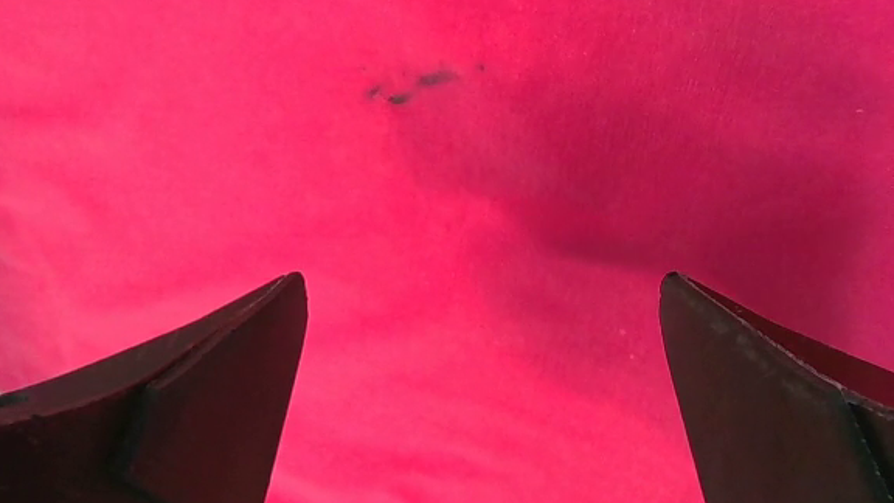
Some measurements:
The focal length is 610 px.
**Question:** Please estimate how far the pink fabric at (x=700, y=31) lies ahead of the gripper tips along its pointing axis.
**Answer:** The pink fabric at (x=700, y=31) is 4.0 cm ahead.

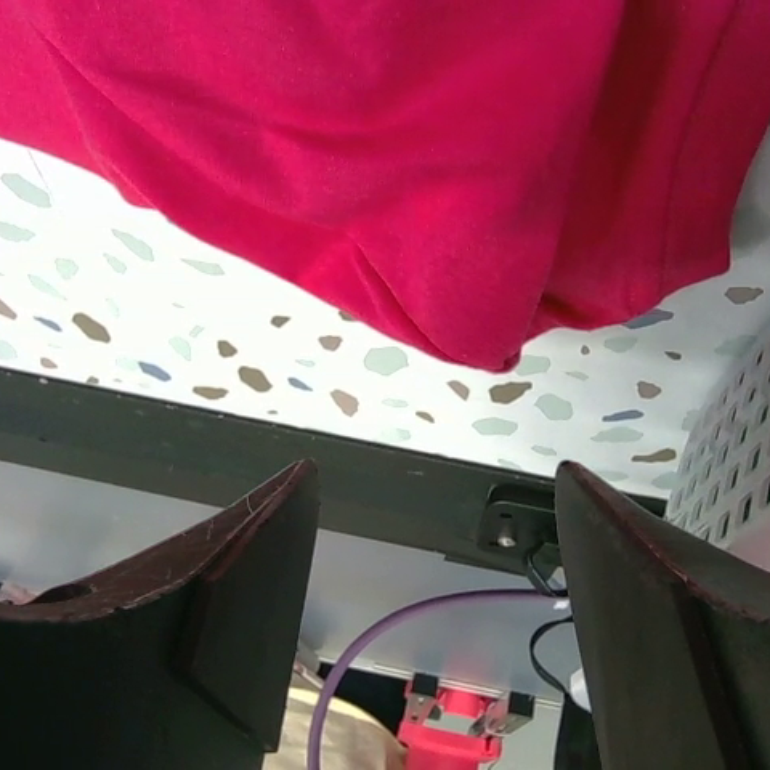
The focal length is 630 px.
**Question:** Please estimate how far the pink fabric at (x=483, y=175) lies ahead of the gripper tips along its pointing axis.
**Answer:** The pink fabric at (x=483, y=175) is 5.3 cm ahead.

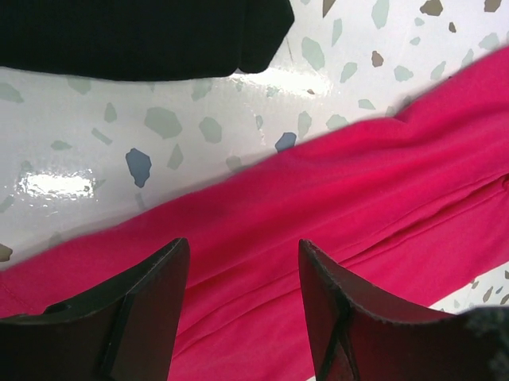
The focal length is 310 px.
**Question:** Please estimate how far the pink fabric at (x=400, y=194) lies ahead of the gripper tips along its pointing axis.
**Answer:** The pink fabric at (x=400, y=194) is 7.6 cm ahead.

